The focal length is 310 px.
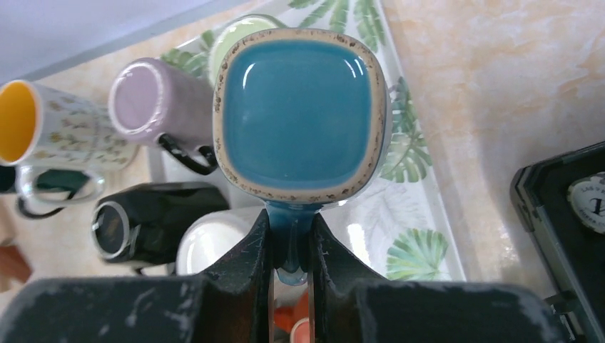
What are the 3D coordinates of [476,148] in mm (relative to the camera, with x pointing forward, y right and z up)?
(272, 155, 22)

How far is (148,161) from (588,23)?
0.471 m

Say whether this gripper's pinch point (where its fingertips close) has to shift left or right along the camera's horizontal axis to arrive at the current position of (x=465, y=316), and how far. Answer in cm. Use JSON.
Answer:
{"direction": "right", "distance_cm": 2.1}

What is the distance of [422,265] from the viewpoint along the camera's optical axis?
0.276 m

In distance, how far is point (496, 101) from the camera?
0.882 feet

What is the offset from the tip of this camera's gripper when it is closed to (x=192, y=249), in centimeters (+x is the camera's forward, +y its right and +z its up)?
(9.3, -8.2, -3.9)

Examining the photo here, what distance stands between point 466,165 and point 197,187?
0.865 ft

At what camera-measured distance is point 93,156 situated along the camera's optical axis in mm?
354

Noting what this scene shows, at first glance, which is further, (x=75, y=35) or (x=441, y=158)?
(x=75, y=35)

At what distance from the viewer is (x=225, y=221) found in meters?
0.234

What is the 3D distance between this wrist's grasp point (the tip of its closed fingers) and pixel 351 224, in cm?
16.1

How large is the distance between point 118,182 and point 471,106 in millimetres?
433

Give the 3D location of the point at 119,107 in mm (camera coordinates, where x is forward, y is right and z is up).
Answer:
(298, -178, 64)

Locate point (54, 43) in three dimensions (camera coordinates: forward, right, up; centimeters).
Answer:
(44.3, -36.1, 18.8)

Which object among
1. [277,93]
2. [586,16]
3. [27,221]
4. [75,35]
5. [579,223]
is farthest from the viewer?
[27,221]

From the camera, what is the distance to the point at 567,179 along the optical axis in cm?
20.5

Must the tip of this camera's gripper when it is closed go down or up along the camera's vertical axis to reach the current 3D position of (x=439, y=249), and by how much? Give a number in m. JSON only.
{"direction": "down", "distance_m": 0.047}

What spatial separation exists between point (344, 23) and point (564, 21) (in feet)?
0.621

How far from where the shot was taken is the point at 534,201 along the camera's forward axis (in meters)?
0.208

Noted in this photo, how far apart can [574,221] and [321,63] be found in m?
0.214

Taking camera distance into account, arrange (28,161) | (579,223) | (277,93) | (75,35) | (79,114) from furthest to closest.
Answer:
(75,35)
(79,114)
(28,161)
(579,223)
(277,93)

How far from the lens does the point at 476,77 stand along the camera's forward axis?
27.6 cm

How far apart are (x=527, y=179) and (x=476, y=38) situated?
142mm

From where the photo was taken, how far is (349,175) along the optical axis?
93 millimetres

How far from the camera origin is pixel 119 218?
0.827ft

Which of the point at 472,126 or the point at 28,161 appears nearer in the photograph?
the point at 472,126
